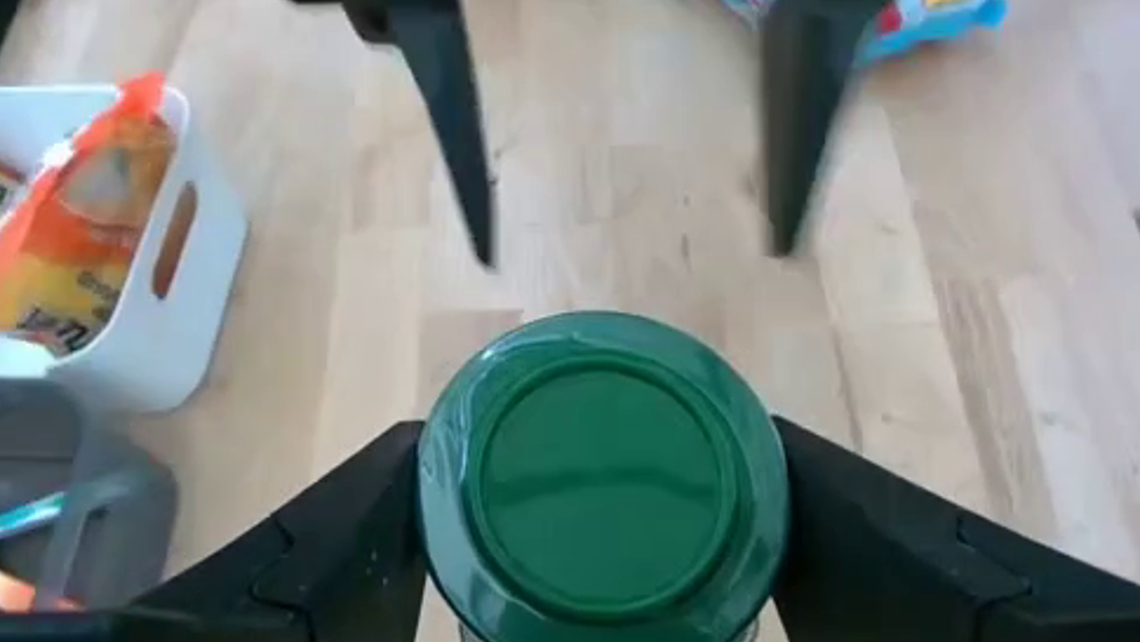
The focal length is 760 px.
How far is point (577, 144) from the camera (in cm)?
40.0
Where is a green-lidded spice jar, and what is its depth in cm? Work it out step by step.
Position in the image: (602, 485)
Edges: (422, 513), (787, 485)
Size in pixels = √((787 - 422)² + (513 - 485)²) = 366 px
Physical size ≈ 4.2 cm
Depth = focal length · physical size / size in pixels = 760 · 4.2 / 366 = 8.7 cm
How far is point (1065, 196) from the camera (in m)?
0.350
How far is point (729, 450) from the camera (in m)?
0.087
